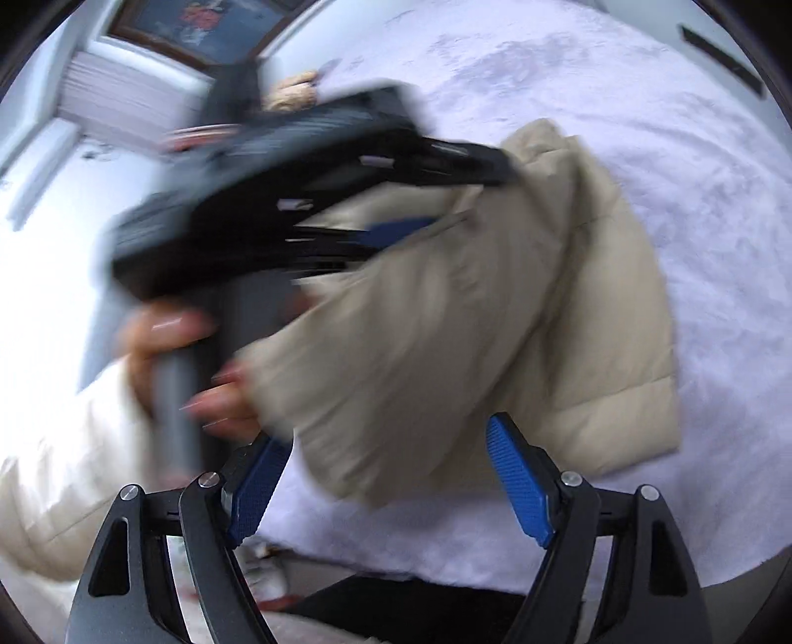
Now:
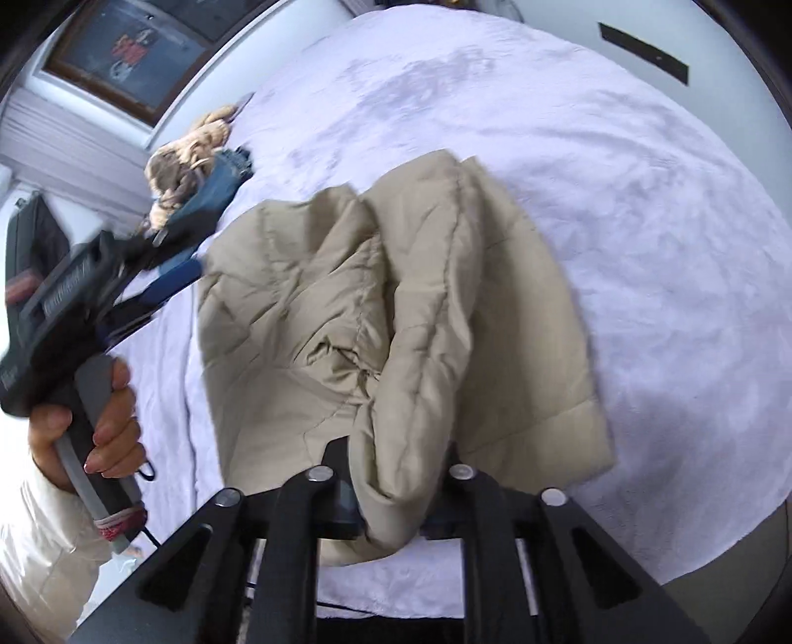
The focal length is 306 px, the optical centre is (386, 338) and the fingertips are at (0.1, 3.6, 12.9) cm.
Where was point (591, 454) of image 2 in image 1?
[661, 433]
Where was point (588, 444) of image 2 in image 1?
[661, 422]
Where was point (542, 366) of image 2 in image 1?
[629, 339]
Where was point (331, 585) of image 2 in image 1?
[382, 538]
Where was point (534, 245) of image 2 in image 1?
[630, 228]
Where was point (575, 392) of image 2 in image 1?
[655, 368]
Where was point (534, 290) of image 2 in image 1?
[627, 268]
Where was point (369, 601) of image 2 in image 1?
[417, 560]
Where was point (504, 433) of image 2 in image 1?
[589, 394]
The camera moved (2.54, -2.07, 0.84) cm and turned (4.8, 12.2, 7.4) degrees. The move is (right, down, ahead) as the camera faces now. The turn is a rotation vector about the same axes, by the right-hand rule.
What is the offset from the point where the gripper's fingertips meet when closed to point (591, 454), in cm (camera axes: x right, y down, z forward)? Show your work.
Match in image 1: (661, 433)
Lens distortion: too large to triangulate
Depth by eye ≈ 14.5 cm
Right of the camera ≈ 12.4 cm
Down from the camera ≈ 7.0 cm
Offset = (right, down, depth) - fingertips = (12.4, 7.0, 14.5) - (0.1, 3.6, 12.9) = (12.3, 3.4, 1.6) cm
Between the fingers? no
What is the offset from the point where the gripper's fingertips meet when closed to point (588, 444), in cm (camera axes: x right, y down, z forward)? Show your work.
Match in image 1: (661, 422)
Lens distortion: too large to triangulate
Depth by eye ≈ 14.6 cm
Right of the camera ≈ 12.1 cm
Down from the camera ≈ 6.3 cm
Offset = (right, down, depth) - fingertips = (12.1, 6.3, 14.6) - (0.1, 3.6, 12.9) = (12.0, 2.7, 1.7) cm
Between the fingers? no
